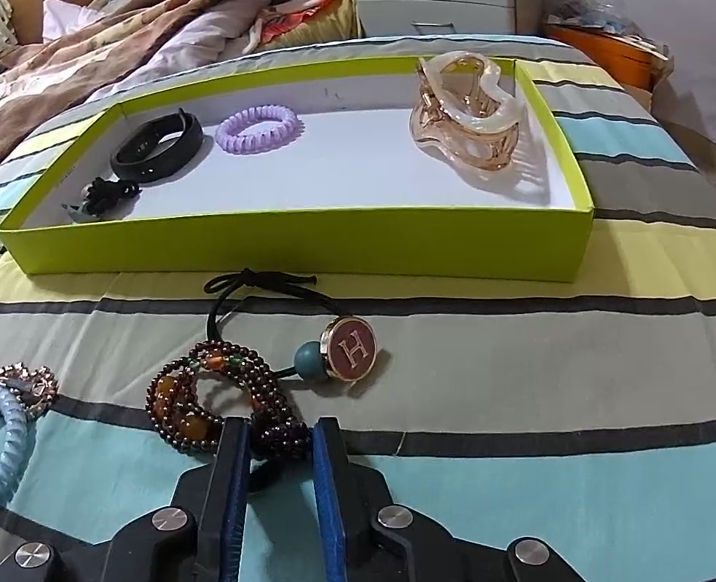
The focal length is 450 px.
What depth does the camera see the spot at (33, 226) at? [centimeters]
Around 20.5 centimeters
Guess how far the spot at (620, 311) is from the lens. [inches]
Around 5.7 inches
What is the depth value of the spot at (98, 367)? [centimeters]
Around 15.2 centimeters
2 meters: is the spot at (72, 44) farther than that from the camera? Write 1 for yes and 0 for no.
0
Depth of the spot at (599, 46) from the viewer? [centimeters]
Around 89.2 centimeters
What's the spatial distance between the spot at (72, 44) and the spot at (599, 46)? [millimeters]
Around 1553 millimeters
